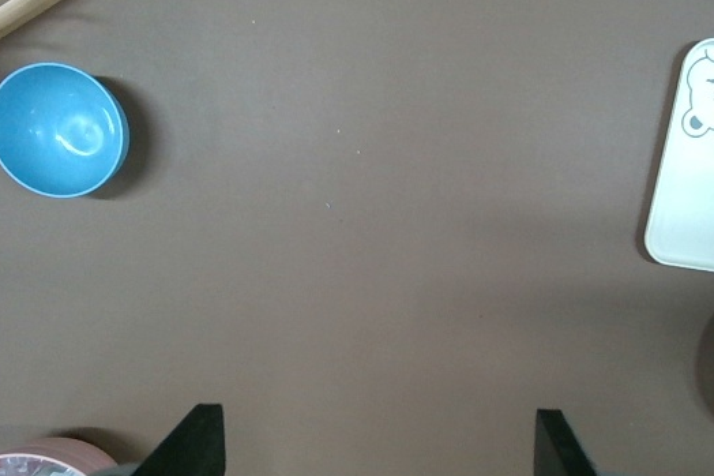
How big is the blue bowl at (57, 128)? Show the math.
Real span ≈ 13.4 cm
Edge pixels: (10, 175), (101, 84)
Span in pixels = √((101 − 10)² + (175 − 84)²) = 129 px
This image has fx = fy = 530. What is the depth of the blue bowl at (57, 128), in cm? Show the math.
Distance = focal length × real span / span in pixels = 530 × 13.4 / 129 = 55.1 cm
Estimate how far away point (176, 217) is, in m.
0.60
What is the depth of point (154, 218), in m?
0.60
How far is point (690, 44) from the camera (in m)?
0.60
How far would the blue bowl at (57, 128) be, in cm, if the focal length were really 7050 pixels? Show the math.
Distance = focal length × real span / span in pixels = 7050 × 13.4 / 129 = 732.3 cm
